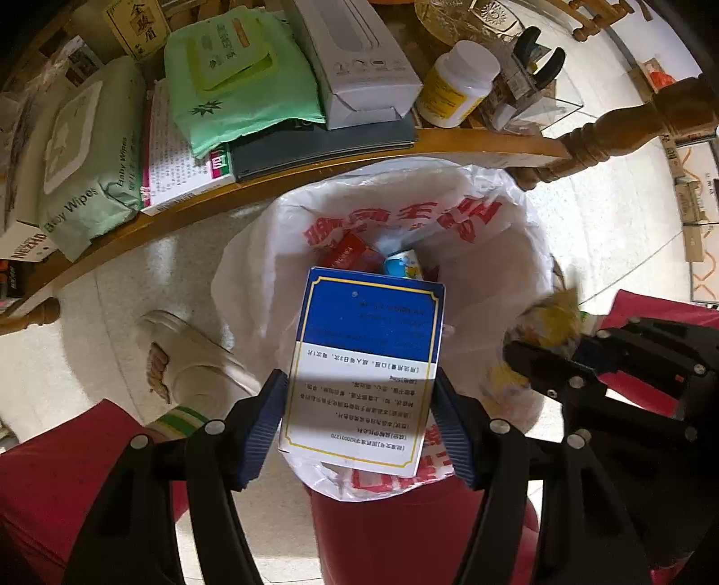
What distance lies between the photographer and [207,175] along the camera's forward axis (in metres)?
0.172

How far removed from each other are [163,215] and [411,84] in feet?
0.717

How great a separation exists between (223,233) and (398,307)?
33.5 cm

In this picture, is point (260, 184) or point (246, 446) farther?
point (260, 184)

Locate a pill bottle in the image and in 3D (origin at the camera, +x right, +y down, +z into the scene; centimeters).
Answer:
(459, 81), at (7.7, -16.6, 14.7)

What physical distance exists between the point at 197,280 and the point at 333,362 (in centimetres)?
33.4

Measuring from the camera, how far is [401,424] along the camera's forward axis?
0.103m

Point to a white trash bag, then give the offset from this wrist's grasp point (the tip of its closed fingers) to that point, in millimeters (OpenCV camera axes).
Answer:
[494, 252], offset (127, -81, 98)

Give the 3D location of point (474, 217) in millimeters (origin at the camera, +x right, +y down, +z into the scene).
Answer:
(107, -78, 227)

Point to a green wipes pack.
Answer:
(234, 77)

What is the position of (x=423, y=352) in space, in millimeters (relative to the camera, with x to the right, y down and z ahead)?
(27, 20, 108)

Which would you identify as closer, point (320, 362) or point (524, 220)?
point (320, 362)

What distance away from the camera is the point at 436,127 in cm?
21.6

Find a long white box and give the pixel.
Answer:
(360,59)

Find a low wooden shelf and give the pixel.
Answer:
[315, 176]

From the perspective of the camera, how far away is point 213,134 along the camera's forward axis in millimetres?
138

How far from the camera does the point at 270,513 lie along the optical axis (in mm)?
412

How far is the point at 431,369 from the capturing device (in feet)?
0.350

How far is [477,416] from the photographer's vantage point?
0.269ft

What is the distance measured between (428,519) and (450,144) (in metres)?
0.366

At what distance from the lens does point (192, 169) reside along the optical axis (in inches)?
6.64
